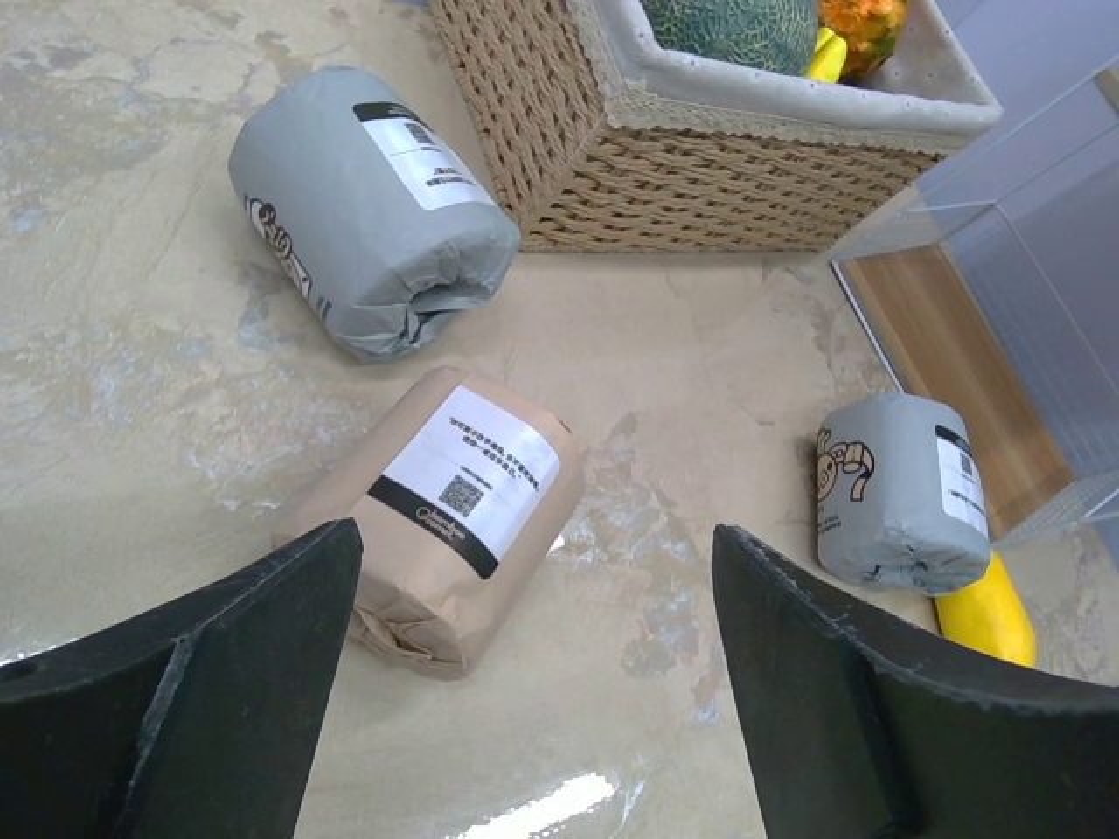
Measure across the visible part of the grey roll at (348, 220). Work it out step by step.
Actual span ≈ 10.6 cm
Edges: (284, 266), (450, 149)
Span in pixels = √((450 − 284)² + (266 − 149)²) = 203 px
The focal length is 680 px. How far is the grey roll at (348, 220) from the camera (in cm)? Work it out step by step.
Distance from the camera = focal length × actual span / span in pixels = 680 × 10.6 / 203 = 35.5 cm
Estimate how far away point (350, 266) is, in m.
0.328
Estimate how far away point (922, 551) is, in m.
0.438
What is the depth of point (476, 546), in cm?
27.4
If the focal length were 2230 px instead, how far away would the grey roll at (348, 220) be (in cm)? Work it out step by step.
Distance from the camera = focal length × actual span / span in pixels = 2230 × 10.6 / 203 = 116.4 cm
